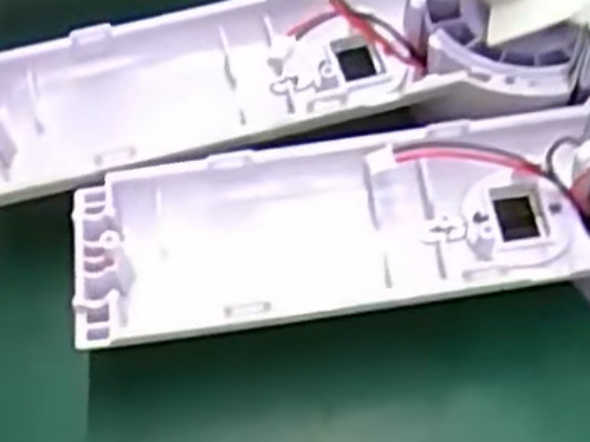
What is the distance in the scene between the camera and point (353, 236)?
0.738 feet

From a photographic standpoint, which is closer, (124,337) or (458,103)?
(124,337)

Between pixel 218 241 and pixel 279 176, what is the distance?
21 mm

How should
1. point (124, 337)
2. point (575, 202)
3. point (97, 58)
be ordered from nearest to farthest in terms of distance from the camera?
point (124, 337) → point (575, 202) → point (97, 58)

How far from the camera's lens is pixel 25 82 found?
24.3 centimetres

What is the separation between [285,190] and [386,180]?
24 mm

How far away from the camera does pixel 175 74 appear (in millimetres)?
252

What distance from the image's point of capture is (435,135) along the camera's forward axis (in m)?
0.221

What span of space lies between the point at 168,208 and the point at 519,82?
8.9 cm

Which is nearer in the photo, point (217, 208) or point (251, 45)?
point (217, 208)

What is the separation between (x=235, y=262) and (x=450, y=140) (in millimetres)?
57

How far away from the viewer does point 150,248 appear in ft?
0.736

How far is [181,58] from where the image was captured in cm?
25.2

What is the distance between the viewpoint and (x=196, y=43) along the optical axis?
0.252 m

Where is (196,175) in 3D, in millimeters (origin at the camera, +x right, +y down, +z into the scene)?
(-22, -10, 222)

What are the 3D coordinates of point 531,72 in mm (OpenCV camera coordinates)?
(57, -36, 233)

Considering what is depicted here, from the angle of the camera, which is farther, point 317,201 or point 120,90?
point 120,90

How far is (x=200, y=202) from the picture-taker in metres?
0.224

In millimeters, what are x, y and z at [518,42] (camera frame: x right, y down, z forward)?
(53, -43, 230)

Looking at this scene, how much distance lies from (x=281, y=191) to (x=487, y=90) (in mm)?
55

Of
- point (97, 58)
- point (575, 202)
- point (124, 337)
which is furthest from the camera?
point (97, 58)

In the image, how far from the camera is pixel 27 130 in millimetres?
242
